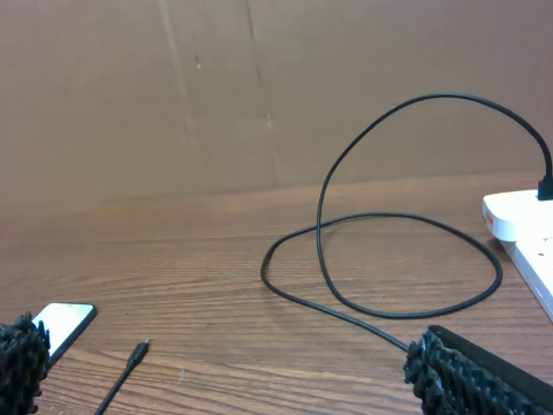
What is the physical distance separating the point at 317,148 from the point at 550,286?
14.68 inches

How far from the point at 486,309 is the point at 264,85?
1.407 feet

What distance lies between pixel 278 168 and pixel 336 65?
190 millimetres

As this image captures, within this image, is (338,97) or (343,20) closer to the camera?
(343,20)

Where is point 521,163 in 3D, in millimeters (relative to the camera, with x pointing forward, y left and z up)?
(572, -350, 64)

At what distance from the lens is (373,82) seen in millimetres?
563

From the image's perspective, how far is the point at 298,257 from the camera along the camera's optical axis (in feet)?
1.504

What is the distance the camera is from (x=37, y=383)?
0.083 meters

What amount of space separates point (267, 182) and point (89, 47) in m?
0.395

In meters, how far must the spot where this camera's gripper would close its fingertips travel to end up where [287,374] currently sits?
0.238

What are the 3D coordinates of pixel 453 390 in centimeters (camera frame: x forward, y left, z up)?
(8.7, -3.9, -4.1)

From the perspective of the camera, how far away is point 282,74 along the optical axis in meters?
0.582

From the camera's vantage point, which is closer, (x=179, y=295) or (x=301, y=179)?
(x=179, y=295)

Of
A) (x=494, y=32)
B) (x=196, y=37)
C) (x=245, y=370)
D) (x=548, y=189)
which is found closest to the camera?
(x=245, y=370)

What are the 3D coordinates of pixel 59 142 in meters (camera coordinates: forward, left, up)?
(0.720, 0.444, 0.134)

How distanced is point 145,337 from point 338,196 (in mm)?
350

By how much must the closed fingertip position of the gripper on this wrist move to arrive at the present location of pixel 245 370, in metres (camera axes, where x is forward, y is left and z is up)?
(0.223, 0.017, -0.105)

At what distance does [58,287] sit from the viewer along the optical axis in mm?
479

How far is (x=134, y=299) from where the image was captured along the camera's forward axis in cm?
43.0

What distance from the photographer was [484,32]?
1.682 feet

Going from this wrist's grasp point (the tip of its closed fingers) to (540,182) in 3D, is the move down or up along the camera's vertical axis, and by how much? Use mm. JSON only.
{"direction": "up", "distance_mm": 58}

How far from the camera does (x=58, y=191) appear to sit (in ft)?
2.545

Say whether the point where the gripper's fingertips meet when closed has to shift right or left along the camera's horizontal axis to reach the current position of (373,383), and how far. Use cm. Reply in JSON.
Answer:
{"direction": "right", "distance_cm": 8.3}

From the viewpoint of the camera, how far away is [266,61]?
579 mm

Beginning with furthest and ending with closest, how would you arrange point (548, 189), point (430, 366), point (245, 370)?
point (548, 189), point (245, 370), point (430, 366)

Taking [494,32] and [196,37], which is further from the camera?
[196,37]

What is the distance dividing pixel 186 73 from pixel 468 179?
467 mm
